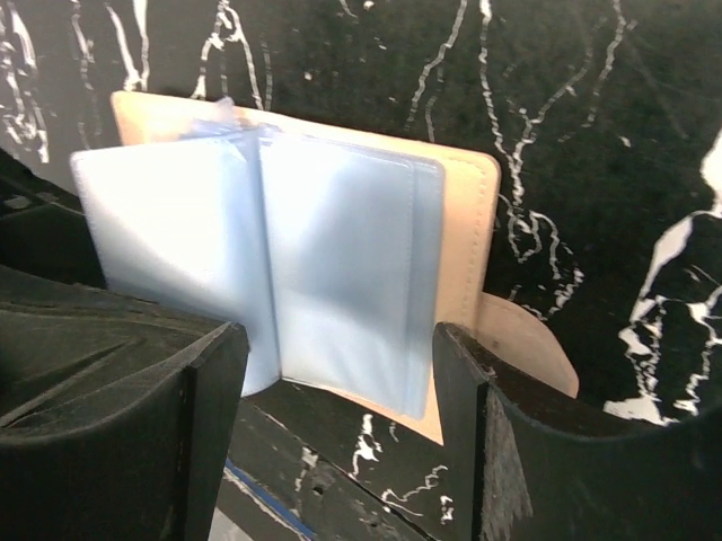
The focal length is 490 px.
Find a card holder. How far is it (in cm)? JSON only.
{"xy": [169, 194], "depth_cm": 15.1}
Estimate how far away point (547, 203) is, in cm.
12.3
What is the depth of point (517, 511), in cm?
7.3
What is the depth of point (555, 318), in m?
0.13
